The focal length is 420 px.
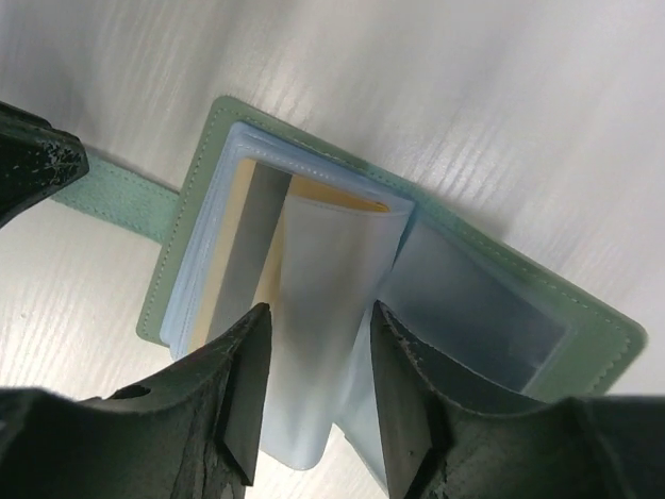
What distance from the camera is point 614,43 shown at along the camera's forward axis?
0.447 feet

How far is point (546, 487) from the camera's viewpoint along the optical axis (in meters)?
0.038

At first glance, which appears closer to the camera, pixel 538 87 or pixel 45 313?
pixel 538 87

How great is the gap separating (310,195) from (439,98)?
56 millimetres

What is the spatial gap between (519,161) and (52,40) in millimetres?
168

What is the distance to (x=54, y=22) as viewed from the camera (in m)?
0.140

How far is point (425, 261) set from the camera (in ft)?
0.507

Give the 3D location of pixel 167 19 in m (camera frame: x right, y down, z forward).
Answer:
(-0.055, -0.077, 0.138)

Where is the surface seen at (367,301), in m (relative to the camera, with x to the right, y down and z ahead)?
(0.012, 0.019, 0.149)

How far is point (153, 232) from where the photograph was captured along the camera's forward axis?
160 mm

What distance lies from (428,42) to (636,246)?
0.110m

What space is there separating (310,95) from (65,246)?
11.4 centimetres

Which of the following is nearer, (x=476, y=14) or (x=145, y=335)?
(x=476, y=14)

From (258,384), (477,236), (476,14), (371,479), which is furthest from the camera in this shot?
(371,479)

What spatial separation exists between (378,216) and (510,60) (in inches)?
2.72

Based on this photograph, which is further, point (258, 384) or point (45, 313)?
point (45, 313)

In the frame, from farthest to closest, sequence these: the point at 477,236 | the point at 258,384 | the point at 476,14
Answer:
the point at 477,236
the point at 476,14
the point at 258,384

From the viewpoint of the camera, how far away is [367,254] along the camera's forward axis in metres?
0.139

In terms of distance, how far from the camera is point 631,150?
147 millimetres

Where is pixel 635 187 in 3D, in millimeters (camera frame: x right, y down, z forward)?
(111, -23, 151)

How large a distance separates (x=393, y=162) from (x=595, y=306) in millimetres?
100

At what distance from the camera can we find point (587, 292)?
16.4cm

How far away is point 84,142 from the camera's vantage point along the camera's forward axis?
152 millimetres
